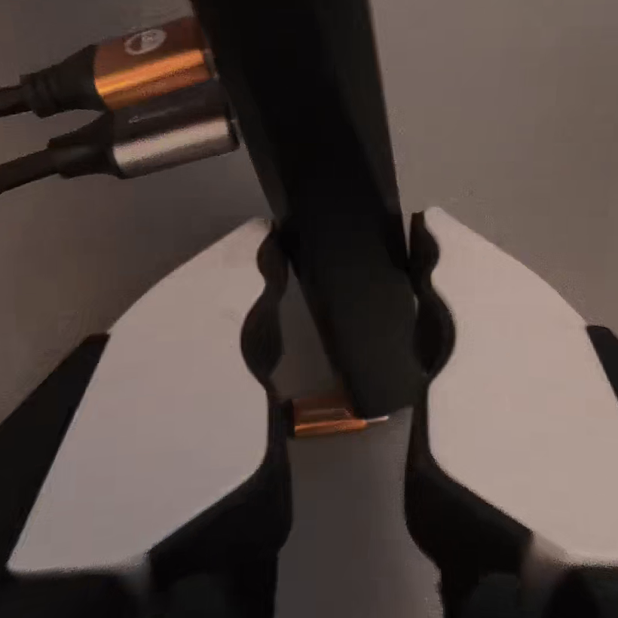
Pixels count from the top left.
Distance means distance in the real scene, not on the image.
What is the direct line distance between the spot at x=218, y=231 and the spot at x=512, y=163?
11.5 centimeters

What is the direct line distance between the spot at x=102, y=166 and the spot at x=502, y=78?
19.5 centimeters

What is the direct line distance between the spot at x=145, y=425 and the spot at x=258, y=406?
1.4 centimeters

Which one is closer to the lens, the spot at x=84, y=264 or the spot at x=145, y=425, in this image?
the spot at x=145, y=425

